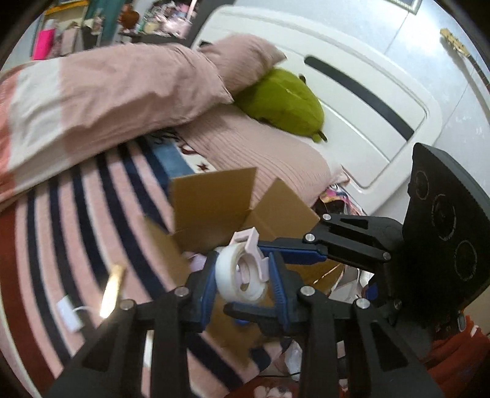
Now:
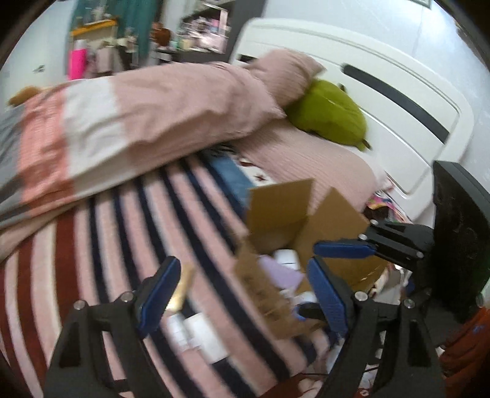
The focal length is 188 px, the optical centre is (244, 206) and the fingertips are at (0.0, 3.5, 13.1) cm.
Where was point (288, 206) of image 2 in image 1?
[225, 198]
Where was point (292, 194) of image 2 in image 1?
[229, 184]
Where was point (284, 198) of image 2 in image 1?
[219, 187]
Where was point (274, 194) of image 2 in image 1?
[207, 183]
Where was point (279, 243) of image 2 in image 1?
[217, 239]
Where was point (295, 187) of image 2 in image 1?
[233, 176]
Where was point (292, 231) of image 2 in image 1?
[233, 226]
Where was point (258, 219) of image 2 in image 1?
[187, 213]
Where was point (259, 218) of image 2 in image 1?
[188, 211]
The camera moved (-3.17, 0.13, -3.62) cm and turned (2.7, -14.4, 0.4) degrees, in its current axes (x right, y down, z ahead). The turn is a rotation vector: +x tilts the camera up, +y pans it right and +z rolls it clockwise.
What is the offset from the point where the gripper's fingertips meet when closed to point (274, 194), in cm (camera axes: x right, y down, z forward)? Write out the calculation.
In image 1: (207, 183)
Lens distortion: too large to triangulate
Estimated depth ≈ 25.6 cm
Right of the camera = (x - centre x) × depth / focal length = (274 - 244) × 25.6 / 188 = 4.1 cm
Down from the camera = (y - centre y) × depth / focal length = (194 - 206) × 25.6 / 188 = -1.6 cm
Offset = (right, down, depth) - fingertips = (4.1, -1.6, 25.6) - (0.0, 3.5, 13.1) = (4.1, -5.1, 12.5) cm
Between the fingers? no
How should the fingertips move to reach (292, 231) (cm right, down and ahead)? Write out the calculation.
In image 1: (233, 226)
Lens distortion: too large to triangulate
Estimated depth ≈ 33.3 cm
Right of the camera ≈ 8.8 cm
Down from the camera ≈ 4.5 cm
Offset = (right, down, depth) - fingertips = (8.8, 4.5, 33.3) - (0.0, 3.5, 13.1) = (8.8, 1.0, 20.2) cm
Between the fingers? no
